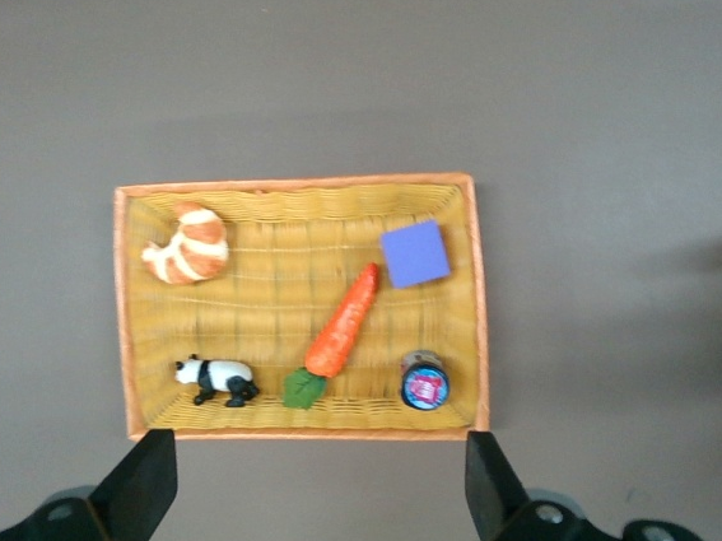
Question: Quick one: depth of the spot at <647, 348>, in centimetres? A rough figure will do. Tell me briefly.
Answer: Its depth is about 57 centimetres.

Question: What's the depth of the spot at <587, 401> in this frame, in centimetres? A rough figure will do. Tell me briefly.
Answer: Estimated at 58 centimetres.

Question: i need the depth for the spot at <451, 491>
Report lengths in centimetres. A rough figure will do. Tell me briefly.
Answer: It's about 58 centimetres away.

Question: Estimate the distance between the camera and the spot at <709, 214>. Report lengths in centimetres. A rough figure will do. Tell me briefly.
Answer: Depth: 57 centimetres.

